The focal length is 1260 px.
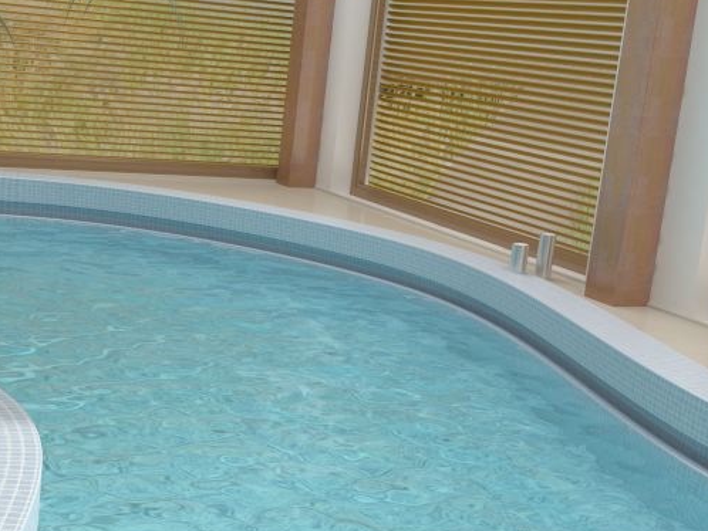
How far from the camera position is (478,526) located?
4940 millimetres

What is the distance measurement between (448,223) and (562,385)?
12.9 ft

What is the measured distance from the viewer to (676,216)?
325 inches

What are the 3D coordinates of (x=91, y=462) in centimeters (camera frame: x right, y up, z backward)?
(-107, -81, -510)

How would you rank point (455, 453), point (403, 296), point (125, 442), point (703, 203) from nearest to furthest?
point (125, 442) < point (455, 453) < point (703, 203) < point (403, 296)

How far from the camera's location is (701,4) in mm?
8087

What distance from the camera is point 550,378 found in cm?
734

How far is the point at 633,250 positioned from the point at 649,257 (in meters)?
0.15

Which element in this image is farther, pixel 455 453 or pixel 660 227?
pixel 660 227

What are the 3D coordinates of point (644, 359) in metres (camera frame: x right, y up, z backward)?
(1.48, -0.49, -6.58)

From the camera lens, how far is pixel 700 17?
26.6 feet

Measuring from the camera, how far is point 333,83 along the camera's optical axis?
1243 cm

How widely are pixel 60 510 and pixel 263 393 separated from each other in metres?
1.90

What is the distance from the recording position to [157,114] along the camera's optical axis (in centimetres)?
1833

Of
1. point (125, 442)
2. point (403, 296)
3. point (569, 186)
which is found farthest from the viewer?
point (569, 186)

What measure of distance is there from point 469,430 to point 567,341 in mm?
1454

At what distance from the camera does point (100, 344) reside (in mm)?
6907

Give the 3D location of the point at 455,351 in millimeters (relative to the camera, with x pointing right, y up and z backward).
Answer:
(613, -523, -7712)

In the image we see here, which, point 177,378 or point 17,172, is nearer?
point 177,378

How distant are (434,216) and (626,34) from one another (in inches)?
130

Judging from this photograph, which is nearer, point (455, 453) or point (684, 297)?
point (455, 453)

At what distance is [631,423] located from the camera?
21.6ft

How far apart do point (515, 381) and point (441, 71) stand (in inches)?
198
